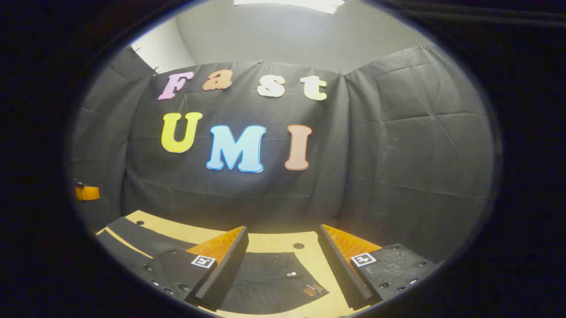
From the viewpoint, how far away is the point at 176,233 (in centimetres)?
47.0

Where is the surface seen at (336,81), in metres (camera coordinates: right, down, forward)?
(0.441, -0.773, 0.944)

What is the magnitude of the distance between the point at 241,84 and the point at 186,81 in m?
0.54

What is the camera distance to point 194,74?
0.81 m

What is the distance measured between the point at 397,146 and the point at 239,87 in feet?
3.58

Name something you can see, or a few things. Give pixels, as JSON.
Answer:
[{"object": "jeans", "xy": [269, 282]}]

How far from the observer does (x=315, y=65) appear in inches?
38.76

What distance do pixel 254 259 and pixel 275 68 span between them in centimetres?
139.5

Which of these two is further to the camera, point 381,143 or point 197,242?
point 381,143

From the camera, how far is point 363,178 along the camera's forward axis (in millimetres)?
754

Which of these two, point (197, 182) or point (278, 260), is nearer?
point (278, 260)

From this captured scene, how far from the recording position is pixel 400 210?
465 mm

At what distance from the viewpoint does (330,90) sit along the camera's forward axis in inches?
37.20

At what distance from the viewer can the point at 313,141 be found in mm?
934

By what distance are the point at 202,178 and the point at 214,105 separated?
1.912 feet

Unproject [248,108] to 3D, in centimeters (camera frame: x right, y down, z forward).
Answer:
(-23.9, -41.1, 86.5)

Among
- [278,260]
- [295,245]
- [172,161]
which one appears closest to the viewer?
[278,260]

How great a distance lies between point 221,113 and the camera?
0.85 meters
